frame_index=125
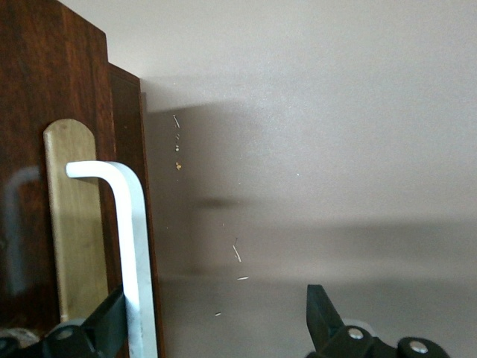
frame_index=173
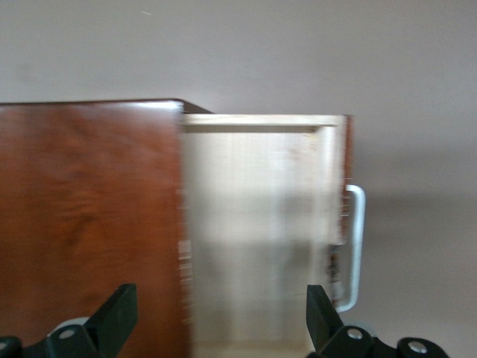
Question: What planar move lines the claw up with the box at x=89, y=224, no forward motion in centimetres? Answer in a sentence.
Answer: To aim the arm at the box at x=89, y=224, jog it 14.7cm to the left and 0.7cm up.

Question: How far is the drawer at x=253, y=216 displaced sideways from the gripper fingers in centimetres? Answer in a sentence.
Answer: I need to move sideways to line up with the drawer at x=253, y=216, and the move is 2.7cm to the right.

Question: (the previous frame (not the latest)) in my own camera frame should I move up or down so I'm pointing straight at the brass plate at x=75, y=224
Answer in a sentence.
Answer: In image space, the end effector points at the brass plate at x=75, y=224 after moving up.

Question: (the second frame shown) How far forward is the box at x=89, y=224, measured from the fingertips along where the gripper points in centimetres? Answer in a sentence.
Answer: The remaining forward travel before the fingers are even with the box at x=89, y=224 is 13.4cm.

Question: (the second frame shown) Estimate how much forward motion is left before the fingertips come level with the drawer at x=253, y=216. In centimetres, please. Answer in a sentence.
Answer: Moving straight along its axis, the tool tip reaches the level of the drawer at x=253, y=216 after 21.8cm.

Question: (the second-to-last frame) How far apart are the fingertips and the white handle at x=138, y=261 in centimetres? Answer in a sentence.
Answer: Measured from the fingertips, the white handle at x=138, y=261 is 5.5cm away.

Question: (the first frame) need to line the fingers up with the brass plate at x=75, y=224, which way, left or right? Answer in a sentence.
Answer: For alignment with the brass plate at x=75, y=224, the direction of travel is left.

